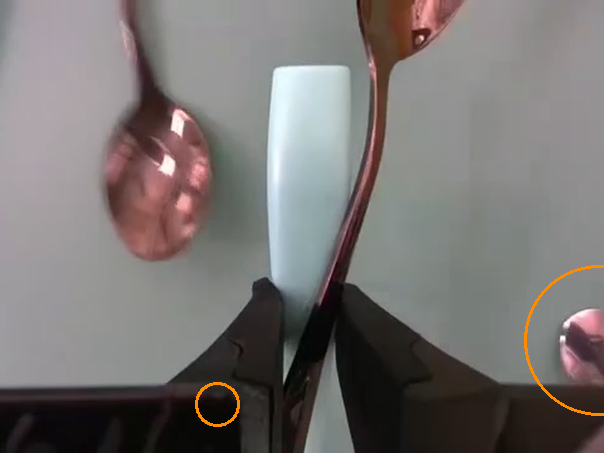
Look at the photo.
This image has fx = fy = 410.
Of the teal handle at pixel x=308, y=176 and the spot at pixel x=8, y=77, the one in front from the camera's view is the teal handle at pixel x=308, y=176.
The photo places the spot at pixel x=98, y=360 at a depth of 190mm.
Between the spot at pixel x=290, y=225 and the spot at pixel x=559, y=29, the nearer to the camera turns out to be the spot at pixel x=290, y=225.
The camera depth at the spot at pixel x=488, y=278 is 160mm.
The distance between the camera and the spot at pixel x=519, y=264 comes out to 157mm.
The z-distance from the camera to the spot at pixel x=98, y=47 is 151mm.
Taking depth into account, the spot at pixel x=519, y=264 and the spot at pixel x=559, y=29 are 80mm apart.
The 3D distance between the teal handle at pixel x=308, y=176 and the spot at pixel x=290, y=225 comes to 12mm.
